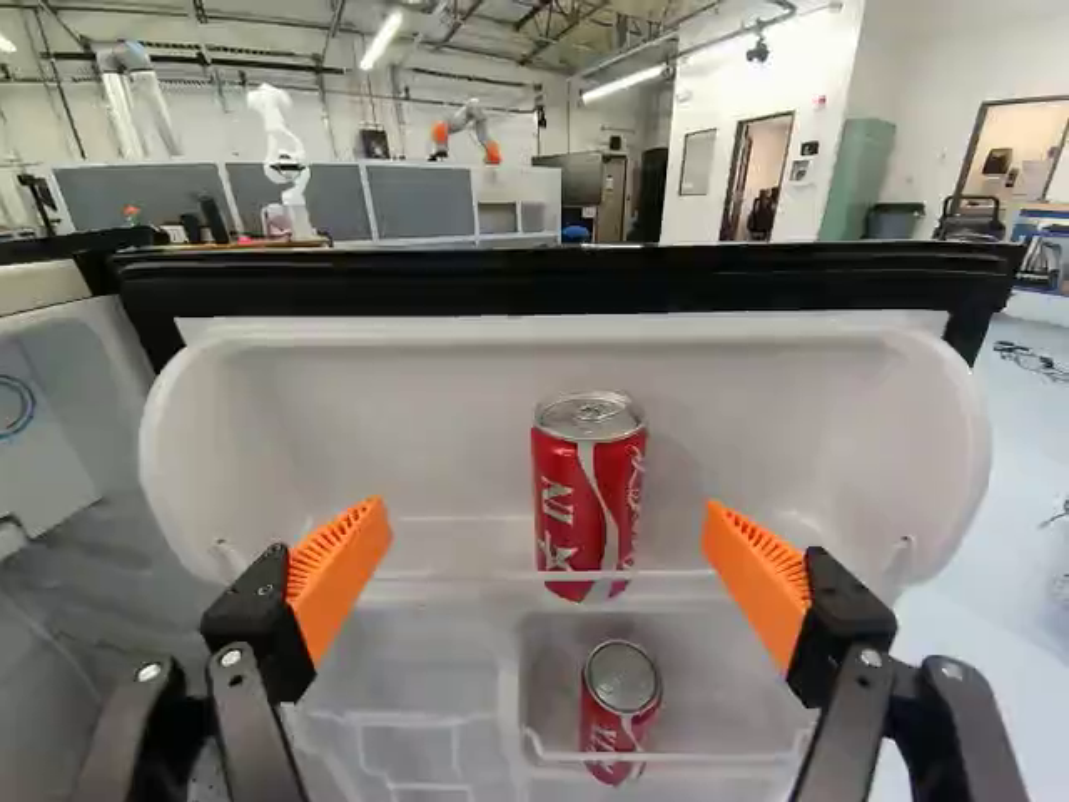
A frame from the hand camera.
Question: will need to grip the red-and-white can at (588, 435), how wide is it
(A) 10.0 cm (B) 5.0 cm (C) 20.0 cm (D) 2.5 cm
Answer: (B)

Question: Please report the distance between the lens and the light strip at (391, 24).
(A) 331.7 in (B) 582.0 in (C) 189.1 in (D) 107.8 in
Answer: (C)

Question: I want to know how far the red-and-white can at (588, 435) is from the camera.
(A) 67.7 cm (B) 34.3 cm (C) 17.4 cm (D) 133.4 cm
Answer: (C)

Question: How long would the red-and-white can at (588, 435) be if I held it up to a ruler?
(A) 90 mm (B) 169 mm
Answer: (A)

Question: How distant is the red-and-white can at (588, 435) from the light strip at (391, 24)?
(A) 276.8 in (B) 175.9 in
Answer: (A)

